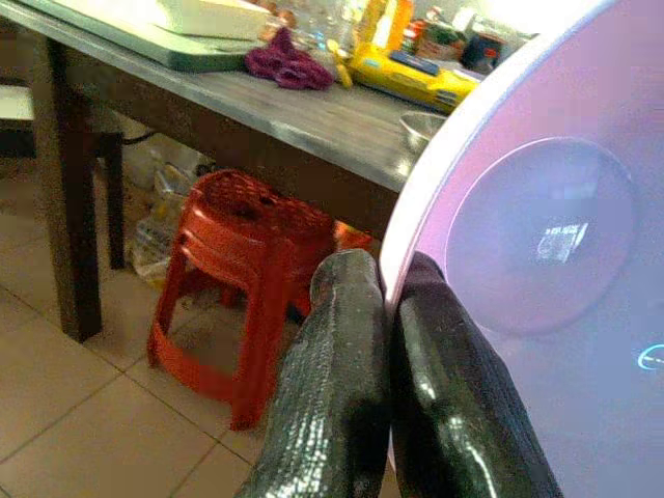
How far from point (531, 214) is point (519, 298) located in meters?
0.031

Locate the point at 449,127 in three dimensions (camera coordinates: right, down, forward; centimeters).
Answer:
(2.2, -2.2, 7.9)

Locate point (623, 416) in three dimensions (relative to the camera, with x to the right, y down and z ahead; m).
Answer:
(0.101, 0.060, 0.146)

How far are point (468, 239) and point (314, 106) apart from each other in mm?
473

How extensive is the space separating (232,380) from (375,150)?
0.590 meters

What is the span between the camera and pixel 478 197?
12.5 centimetres

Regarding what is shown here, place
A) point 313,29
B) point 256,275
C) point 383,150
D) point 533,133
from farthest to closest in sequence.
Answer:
point 313,29 → point 256,275 → point 383,150 → point 533,133

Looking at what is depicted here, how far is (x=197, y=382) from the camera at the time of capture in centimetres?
88.7

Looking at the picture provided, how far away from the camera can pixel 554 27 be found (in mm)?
68

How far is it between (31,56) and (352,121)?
0.519 meters

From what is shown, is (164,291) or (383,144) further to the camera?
(164,291)

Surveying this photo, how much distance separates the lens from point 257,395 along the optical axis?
856 millimetres

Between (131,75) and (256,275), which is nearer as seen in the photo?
(131,75)

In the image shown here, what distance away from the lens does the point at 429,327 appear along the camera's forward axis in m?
0.066

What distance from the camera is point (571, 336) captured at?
5.91 inches

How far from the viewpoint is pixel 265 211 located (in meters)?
0.788

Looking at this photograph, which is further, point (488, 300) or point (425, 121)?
point (425, 121)

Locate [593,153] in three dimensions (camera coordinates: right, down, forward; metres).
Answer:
(0.078, -0.027, 0.125)

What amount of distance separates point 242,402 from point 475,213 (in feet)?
2.723

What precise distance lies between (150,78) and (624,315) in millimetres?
561

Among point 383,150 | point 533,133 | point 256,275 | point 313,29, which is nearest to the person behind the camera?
point 533,133

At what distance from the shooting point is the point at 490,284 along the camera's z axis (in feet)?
0.457

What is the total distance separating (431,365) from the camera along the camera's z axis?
0.200 feet
